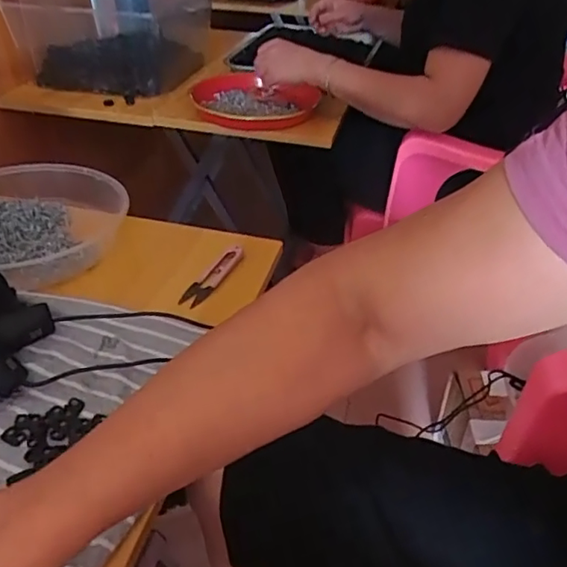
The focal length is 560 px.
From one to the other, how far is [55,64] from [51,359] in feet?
2.430

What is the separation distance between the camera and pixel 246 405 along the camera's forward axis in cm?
29.9

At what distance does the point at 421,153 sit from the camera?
34.86 inches

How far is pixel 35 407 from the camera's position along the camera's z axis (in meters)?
0.437

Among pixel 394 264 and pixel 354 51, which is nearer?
pixel 394 264

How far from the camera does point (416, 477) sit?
43.0 centimetres

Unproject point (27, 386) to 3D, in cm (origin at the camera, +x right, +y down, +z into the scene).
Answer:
(-20.5, 8.2, 45.0)

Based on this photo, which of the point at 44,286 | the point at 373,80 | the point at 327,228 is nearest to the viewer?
the point at 44,286

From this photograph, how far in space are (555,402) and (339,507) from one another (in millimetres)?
212

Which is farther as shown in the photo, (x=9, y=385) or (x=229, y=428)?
(x=9, y=385)

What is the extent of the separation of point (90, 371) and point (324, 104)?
0.619 metres

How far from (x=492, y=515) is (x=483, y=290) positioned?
0.718 feet

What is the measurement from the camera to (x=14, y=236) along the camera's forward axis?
24.54 inches

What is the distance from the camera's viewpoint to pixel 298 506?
419 millimetres

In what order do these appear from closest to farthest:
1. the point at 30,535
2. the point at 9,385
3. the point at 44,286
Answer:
the point at 30,535 < the point at 9,385 < the point at 44,286

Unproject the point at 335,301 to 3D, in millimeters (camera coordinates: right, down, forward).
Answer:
(28, 10, 310)

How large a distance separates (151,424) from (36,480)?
0.060m

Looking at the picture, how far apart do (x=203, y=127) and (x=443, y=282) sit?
71.3 cm

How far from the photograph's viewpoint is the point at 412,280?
0.972 ft

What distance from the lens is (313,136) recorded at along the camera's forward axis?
0.915m

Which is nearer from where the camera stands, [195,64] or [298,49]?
[298,49]

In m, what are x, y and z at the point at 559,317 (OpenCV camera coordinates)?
(0.141, 0.017, 0.289)

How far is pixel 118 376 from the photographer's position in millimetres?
462
